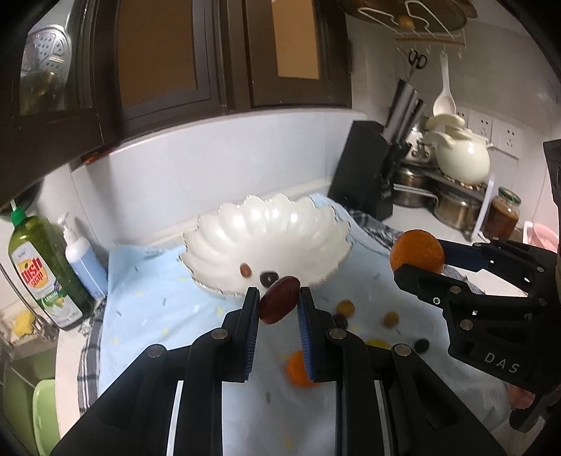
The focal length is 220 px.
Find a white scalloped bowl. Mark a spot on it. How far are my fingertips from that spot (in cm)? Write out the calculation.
Where the fingertips would meet: at (277, 294), depth ≈ 13.1 cm
White scalloped bowl: at (224, 242), depth ≈ 41.3 cm
Ahead = object depth - fingertip depth = 41.3 - 13.1 = 28.2 cm
Right of the fingertips ≈ -10.5 cm
Down from the fingertips ≈ -2.7 cm
Total distance = √(ahead² + right² + down²) = √(28.2² + (-10.5)² + (-2.7)²) = 30.2 cm
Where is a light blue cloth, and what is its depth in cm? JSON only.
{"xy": [147, 302], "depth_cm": 31.1}
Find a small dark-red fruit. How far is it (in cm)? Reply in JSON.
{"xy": [279, 304], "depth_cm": 11.1}
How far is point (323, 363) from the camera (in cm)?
6.6
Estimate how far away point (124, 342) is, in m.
0.24
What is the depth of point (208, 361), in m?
0.06
